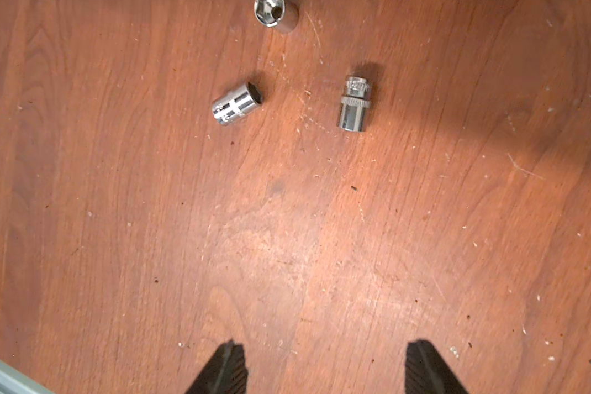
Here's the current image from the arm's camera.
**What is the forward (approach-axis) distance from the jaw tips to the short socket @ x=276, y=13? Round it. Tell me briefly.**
Around 0.14 m forward.

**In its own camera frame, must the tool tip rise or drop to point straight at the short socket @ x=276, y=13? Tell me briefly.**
In the picture, up.

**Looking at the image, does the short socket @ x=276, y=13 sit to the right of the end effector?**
no

